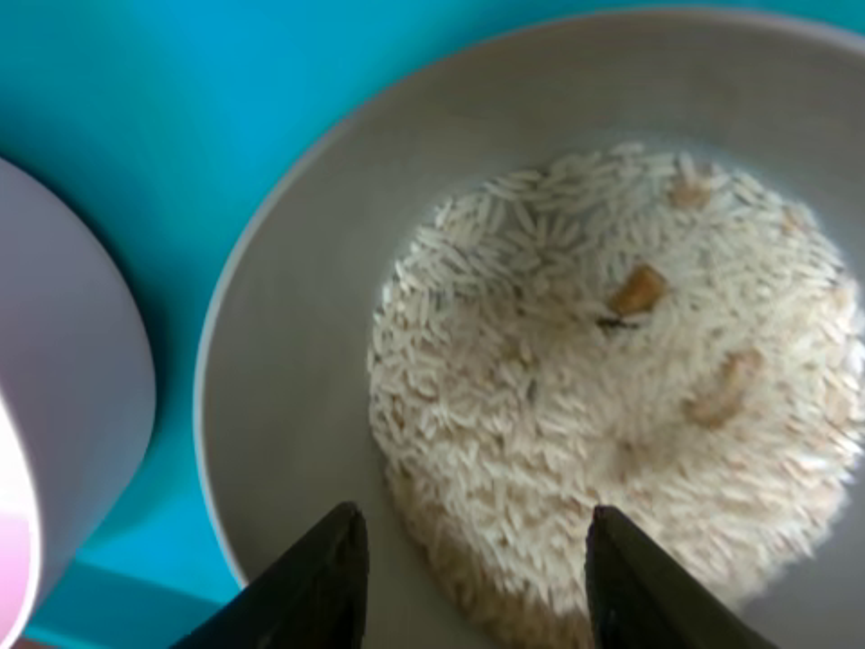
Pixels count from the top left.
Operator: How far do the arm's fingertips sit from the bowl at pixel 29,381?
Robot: 7.5 centimeters
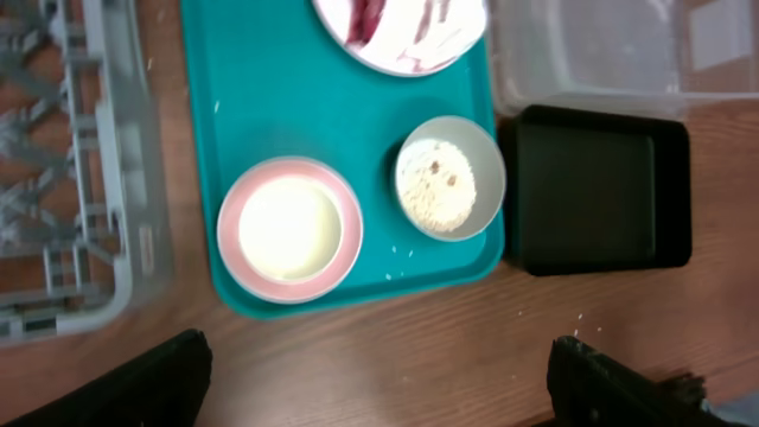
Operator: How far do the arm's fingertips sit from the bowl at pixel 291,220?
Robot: 26.6 centimeters
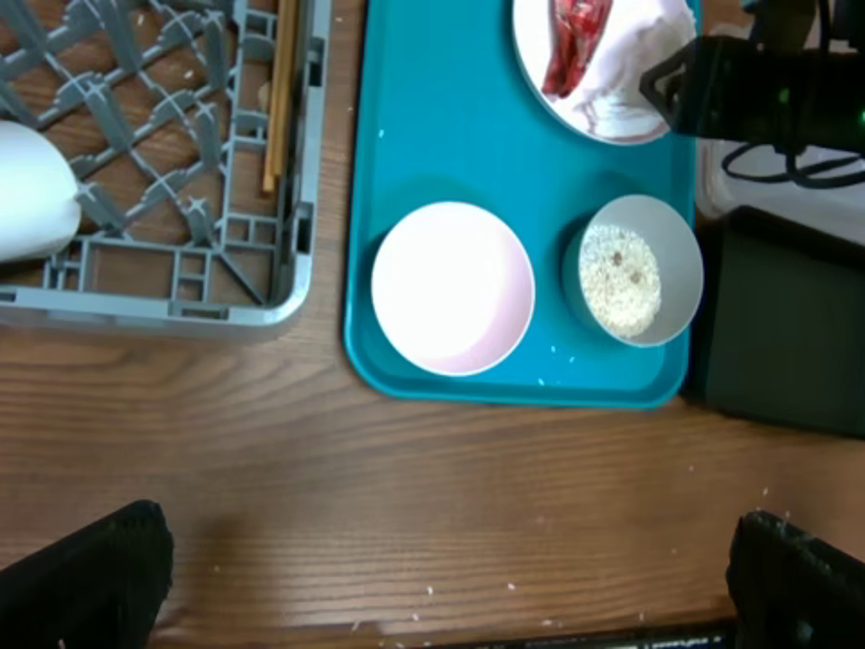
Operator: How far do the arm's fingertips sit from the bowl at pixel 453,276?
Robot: 34.6 centimeters
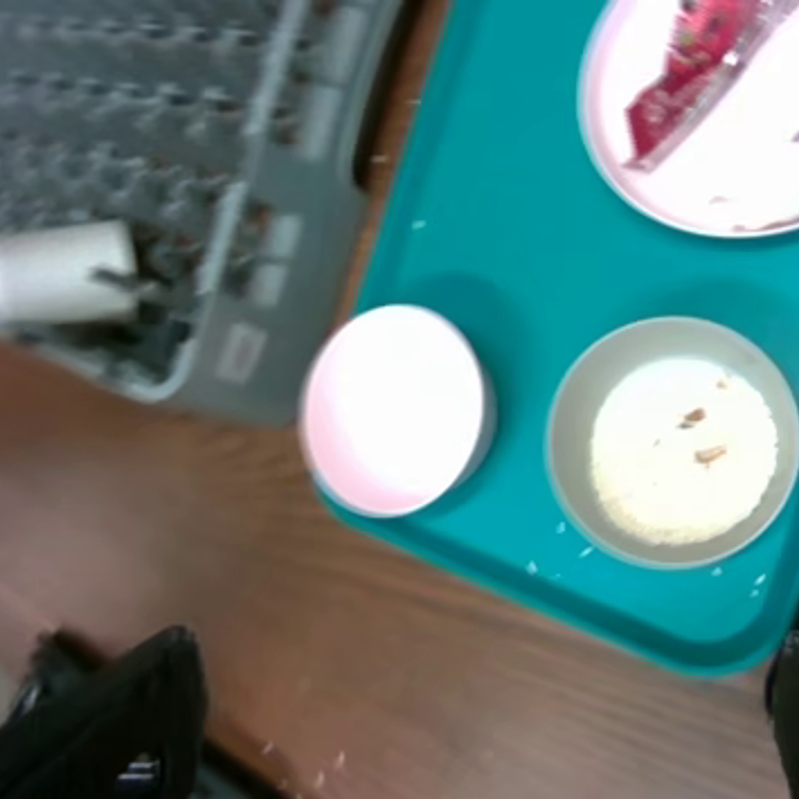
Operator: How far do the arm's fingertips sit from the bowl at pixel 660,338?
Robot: 30.3 centimeters
